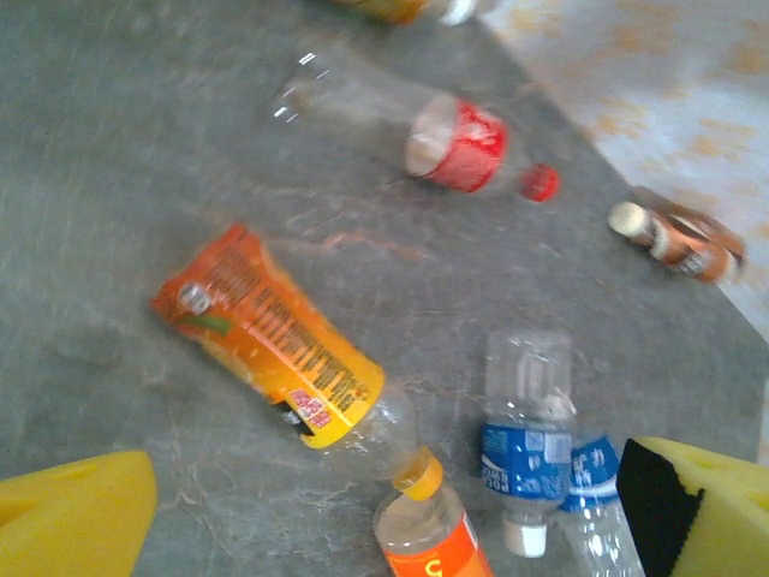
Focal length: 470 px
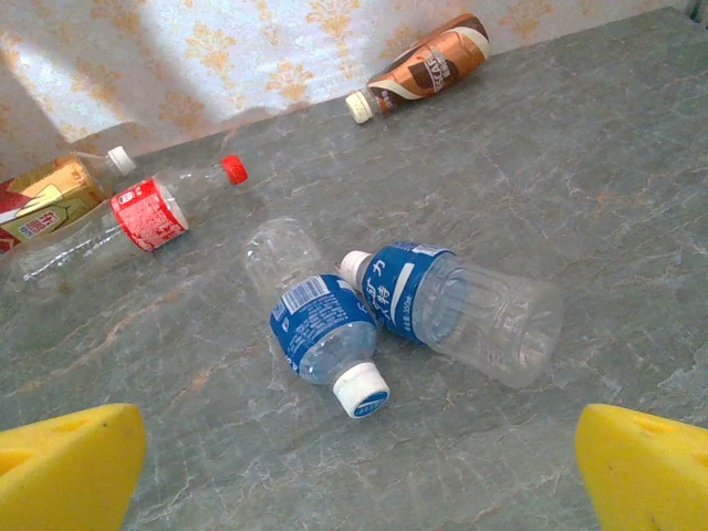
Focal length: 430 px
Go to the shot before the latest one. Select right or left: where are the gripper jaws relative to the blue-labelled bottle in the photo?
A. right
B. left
B.
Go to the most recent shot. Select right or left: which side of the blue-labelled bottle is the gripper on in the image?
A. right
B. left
B.
